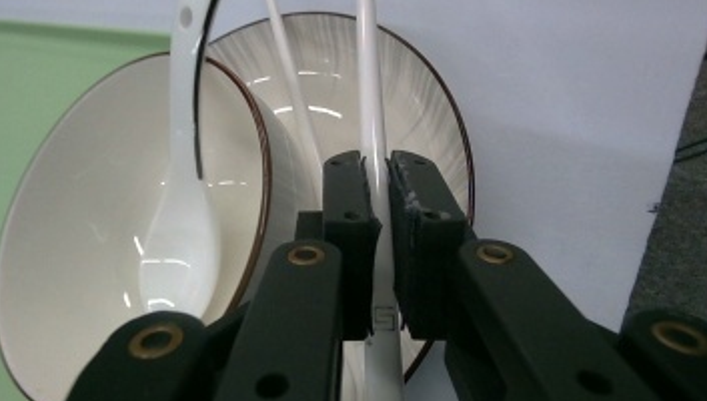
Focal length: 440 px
How far does the spot at pixel (281,185) lie from the point of view of this shot?
A) 5.9 cm
B) 2.9 cm
C) 11.9 cm
C) 11.9 cm
How far does the white spoon at (183,195) lie from the point of view of this shot?
A) 34.0 cm
B) 7.7 cm
C) 16.2 cm
C) 16.2 cm
How far does the spot at pixel (657,287) lie from the point of view of this shot?
A) 71.8 cm
B) 43.4 cm
C) 118.6 cm
A) 71.8 cm
How far does the white bowl at (69,265) lie from the point of view of this shot?
A) 11.4 cm
B) 23.5 cm
C) 16.3 cm
C) 16.3 cm
How far does the white plate at (423,95) lie from the point of view of this shot?
A) 16.1 cm
B) 33.1 cm
C) 7.9 cm
A) 16.1 cm
How far does the spot at pixel (541,199) lie from the point of view of this shot?
A) 5.4 cm
B) 9.2 cm
C) 3.2 cm
D) 15.6 cm
D) 15.6 cm
So how far away from us is the spot at pixel (701,27) in this picture?
A) 27.8 cm
B) 50.6 cm
C) 91.9 cm
D) 15.3 cm
D) 15.3 cm
What's farther from the viewpoint: the spot at pixel (651,209) or the spot at pixel (441,251)?
A) the spot at pixel (651,209)
B) the spot at pixel (441,251)
A) the spot at pixel (651,209)
